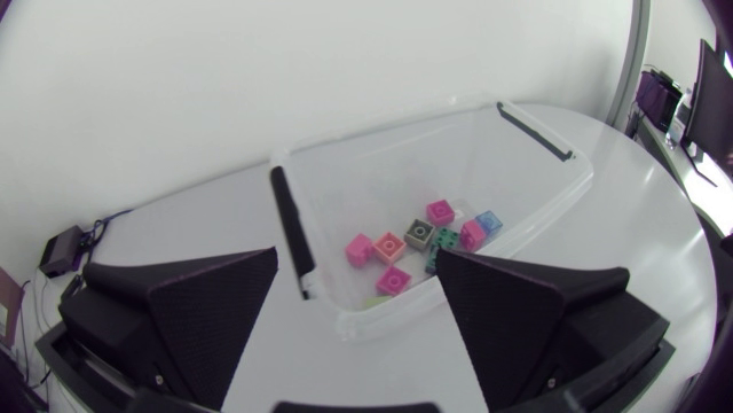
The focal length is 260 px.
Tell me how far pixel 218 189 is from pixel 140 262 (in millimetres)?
228

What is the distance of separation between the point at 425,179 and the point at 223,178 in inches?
16.02

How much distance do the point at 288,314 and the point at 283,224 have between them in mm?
189

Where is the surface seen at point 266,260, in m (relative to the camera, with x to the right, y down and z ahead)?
(-0.034, 0.028, 0.093)

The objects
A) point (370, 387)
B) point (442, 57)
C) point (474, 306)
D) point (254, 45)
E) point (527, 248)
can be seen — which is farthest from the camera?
point (442, 57)

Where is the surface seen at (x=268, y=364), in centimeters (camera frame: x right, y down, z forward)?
(-10.3, 21.0, 24.4)

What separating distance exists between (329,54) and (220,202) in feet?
1.130

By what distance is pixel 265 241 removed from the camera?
0.377 metres

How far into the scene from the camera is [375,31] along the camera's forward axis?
0.422m

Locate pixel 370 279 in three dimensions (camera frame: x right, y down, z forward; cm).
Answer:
(1.9, 11.8, 31.7)

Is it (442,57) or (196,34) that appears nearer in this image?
(196,34)

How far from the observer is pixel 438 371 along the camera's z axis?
0.223 m

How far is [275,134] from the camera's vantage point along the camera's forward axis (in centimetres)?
50.1

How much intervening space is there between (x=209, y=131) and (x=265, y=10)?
0.251m

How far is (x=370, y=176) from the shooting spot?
18.00 inches

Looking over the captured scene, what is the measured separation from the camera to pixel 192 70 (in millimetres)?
357

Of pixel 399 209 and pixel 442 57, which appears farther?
pixel 442 57

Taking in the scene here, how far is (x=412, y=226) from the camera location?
34.2cm

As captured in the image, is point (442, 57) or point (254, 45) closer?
point (254, 45)

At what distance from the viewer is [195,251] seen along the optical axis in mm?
371

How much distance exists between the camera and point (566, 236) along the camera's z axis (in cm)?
31.1

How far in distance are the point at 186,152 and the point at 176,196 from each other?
0.110 metres

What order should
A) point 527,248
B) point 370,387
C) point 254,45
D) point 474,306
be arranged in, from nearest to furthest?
point 474,306 → point 370,387 → point 527,248 → point 254,45
